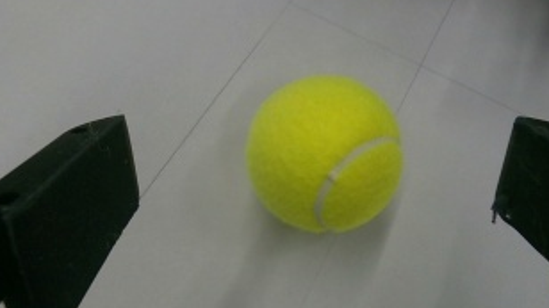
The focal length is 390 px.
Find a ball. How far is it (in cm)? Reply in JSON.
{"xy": [325, 154], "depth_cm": 13.8}
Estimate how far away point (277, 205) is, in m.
0.151
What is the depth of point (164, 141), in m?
0.200
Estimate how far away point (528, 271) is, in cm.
19.0
